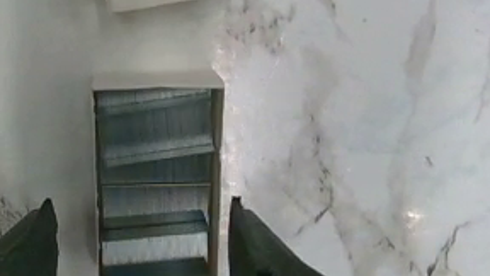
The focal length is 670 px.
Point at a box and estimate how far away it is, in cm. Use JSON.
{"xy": [157, 120], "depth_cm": 15.6}
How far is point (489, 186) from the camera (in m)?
0.180
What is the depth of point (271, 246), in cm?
11.8
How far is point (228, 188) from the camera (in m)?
0.172
